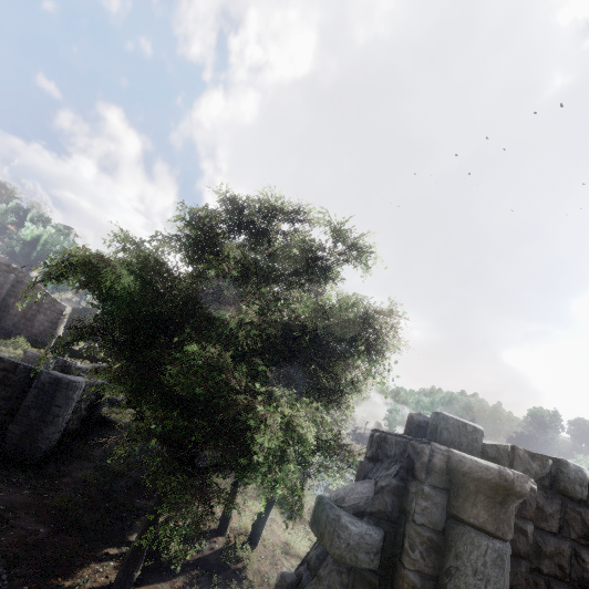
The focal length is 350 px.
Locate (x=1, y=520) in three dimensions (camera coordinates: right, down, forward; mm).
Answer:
(-7754, 6006, 8986)

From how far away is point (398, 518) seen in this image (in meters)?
3.42

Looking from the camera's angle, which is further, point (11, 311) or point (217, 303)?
point (11, 311)

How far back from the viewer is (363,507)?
3.52m

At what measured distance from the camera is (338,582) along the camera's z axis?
3138 mm

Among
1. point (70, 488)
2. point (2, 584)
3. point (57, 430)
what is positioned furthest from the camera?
point (57, 430)

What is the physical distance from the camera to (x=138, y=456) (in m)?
15.0

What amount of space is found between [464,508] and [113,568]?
9.76 metres

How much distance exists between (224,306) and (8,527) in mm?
8885

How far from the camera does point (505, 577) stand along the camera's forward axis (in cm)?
299

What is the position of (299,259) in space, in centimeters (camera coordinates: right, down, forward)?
(10, -76, 798)

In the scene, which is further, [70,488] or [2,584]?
[70,488]

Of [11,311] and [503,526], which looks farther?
[11,311]

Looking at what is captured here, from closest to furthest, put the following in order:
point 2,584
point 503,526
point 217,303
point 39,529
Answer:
point 503,526
point 217,303
point 2,584
point 39,529

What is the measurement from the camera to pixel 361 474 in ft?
14.2

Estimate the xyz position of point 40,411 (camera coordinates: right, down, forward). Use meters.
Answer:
(-9.31, 4.30, 12.65)

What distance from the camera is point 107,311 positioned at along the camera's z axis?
7.90 m

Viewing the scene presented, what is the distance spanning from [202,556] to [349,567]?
9193 mm

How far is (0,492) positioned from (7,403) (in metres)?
3.71

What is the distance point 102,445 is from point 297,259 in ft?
45.0

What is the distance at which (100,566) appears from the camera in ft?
28.2

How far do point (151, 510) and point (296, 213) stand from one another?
26.4ft

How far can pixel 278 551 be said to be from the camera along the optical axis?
11.6 m
